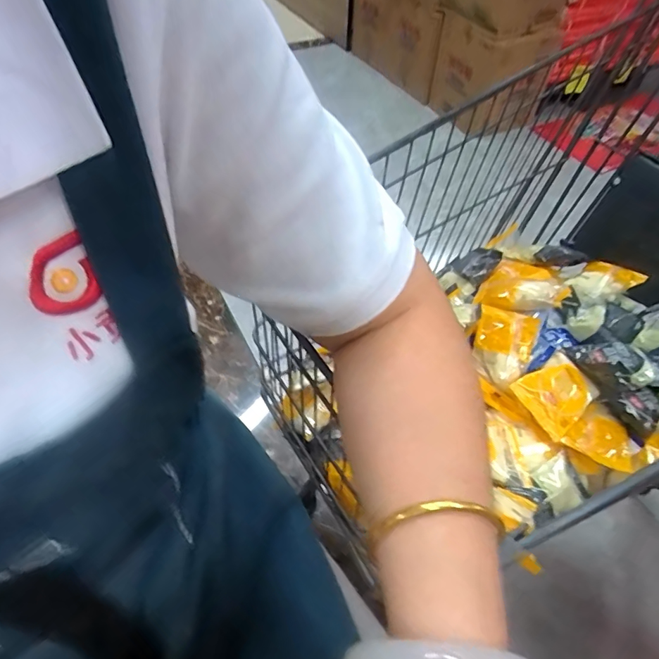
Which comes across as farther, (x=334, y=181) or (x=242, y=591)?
(x=242, y=591)

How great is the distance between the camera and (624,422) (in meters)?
0.52

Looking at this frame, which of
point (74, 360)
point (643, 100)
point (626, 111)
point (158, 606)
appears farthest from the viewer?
point (626, 111)

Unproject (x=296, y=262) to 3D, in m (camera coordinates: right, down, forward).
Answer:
(-0.016, -0.032, 0.223)

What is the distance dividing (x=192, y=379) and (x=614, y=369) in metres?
0.48

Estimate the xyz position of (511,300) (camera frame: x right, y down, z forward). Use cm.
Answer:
(23.2, -3.6, 58.8)

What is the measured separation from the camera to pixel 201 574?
0.37 meters

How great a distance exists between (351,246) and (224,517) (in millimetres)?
284

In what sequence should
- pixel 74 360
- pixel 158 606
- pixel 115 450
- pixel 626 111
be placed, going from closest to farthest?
1. pixel 74 360
2. pixel 115 450
3. pixel 158 606
4. pixel 626 111

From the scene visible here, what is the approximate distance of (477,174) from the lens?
1946 mm

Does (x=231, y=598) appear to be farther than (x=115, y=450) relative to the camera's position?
Yes

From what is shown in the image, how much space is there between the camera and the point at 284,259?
0.730 ft

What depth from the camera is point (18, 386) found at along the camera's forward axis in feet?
0.59

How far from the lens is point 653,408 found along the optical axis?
0.53 metres

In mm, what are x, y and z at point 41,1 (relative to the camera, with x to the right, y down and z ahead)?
(-86, -97, 137)

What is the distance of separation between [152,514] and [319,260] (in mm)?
253

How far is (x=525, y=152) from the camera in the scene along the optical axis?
2.11 m

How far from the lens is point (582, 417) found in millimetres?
523

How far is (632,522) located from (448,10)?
1.43 metres

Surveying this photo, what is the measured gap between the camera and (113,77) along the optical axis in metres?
0.15

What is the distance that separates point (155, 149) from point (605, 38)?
66.49 inches

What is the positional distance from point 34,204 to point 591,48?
1857 millimetres

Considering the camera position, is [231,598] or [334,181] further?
[231,598]
